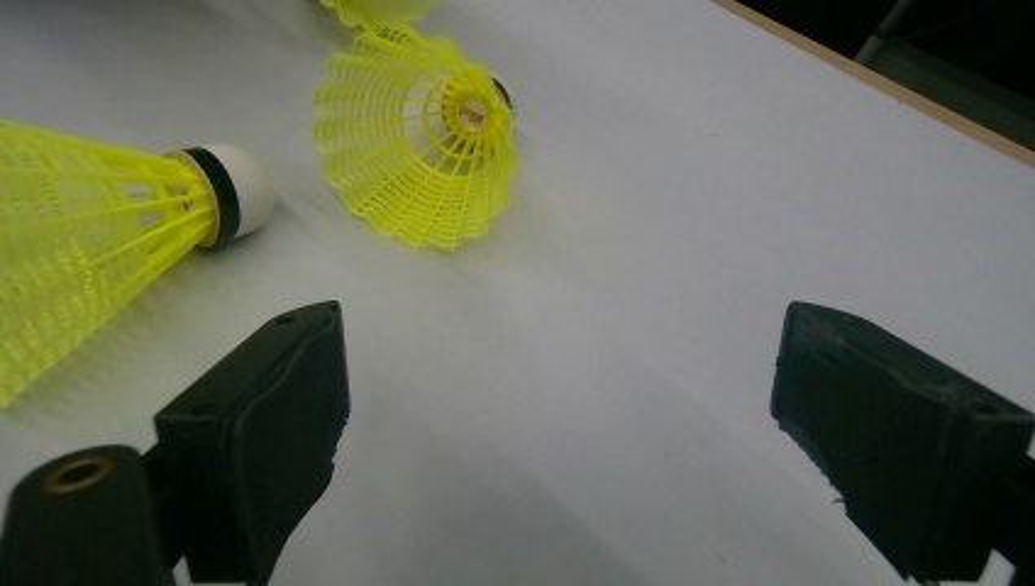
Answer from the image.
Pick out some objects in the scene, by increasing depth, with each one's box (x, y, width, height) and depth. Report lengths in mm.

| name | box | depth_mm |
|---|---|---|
| yellow badminton shuttlecock | [0, 120, 273, 288] | 107 |
| yellow badminton shuttlecock | [315, 32, 203, 217] | 189 |

